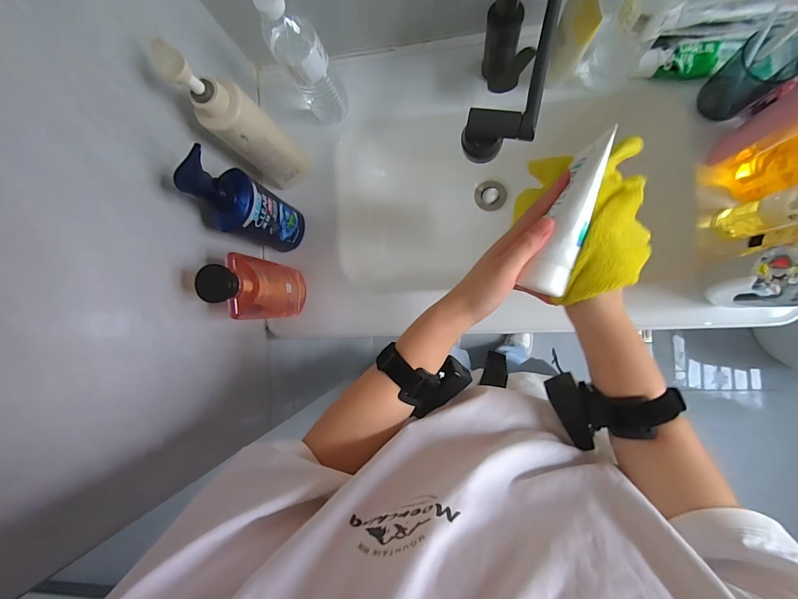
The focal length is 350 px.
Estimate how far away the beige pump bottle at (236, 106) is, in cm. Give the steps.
Opposite edges: (152, 41), (299, 181)
Actual size ~ 27.8 cm
Apparent size = sqrt((299 - 152)**2 + (181 - 41)**2) = 203 px
Distance from the camera = focal length * actual size / apparent size = 350 * 27.8 / 203 = 47.9 cm
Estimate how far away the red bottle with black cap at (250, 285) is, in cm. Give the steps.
Opposite edges: (195, 276), (305, 303)
Actual size ~ 16.1 cm
Apparent size = sqrt((305 - 195)**2 + (303 - 276)**2) = 113 px
Distance from the camera = focal length * actual size / apparent size = 350 * 16.1 / 113 = 49.9 cm
